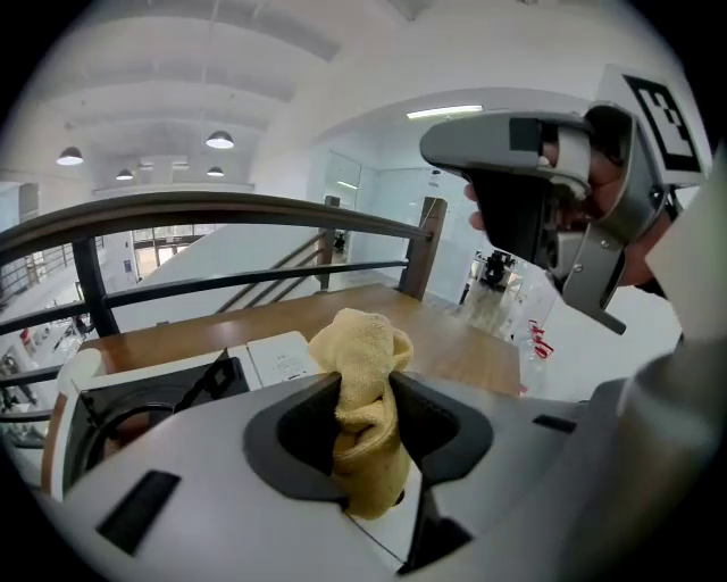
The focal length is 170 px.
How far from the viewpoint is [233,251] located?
152.7 centimetres

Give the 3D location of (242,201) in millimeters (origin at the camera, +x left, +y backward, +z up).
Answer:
(310, -355, 227)

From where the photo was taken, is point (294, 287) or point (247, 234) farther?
point (294, 287)

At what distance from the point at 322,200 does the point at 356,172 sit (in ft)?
4.020

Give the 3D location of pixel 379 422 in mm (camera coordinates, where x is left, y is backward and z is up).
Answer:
(-9, -82, -74)

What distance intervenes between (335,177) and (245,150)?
3.965 m

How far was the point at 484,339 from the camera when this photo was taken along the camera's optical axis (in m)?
0.454

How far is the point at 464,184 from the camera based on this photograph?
2.552 meters

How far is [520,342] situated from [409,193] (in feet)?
10.953

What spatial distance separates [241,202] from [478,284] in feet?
19.126

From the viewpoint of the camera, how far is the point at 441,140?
0.280ft

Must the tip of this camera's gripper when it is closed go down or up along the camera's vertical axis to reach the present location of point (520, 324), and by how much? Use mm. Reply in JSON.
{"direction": "down", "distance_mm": 320}

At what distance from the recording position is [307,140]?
222.7 cm

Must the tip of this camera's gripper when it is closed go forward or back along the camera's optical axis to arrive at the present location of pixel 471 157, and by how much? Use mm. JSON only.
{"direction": "back", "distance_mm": 33}

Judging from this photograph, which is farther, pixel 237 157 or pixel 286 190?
pixel 237 157

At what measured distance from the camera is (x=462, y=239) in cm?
276.5

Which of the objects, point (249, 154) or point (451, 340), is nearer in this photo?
point (451, 340)

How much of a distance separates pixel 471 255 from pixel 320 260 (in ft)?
8.289

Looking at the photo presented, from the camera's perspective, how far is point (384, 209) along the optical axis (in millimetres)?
3808

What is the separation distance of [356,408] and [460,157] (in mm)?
164

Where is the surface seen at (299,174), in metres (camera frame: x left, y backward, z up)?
(1.249, -2.814, 2.238)

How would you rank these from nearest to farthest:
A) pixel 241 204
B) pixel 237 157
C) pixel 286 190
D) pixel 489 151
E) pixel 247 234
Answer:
pixel 489 151 → pixel 241 204 → pixel 247 234 → pixel 286 190 → pixel 237 157

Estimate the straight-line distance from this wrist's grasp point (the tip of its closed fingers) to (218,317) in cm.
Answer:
42.8

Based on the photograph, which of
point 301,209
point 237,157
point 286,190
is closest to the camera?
point 301,209

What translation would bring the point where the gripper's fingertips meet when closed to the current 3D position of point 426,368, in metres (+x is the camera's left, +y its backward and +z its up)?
(-0.120, -0.213, -0.107)

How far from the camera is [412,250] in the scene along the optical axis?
3.709 ft

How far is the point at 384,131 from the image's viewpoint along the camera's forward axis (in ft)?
10.453
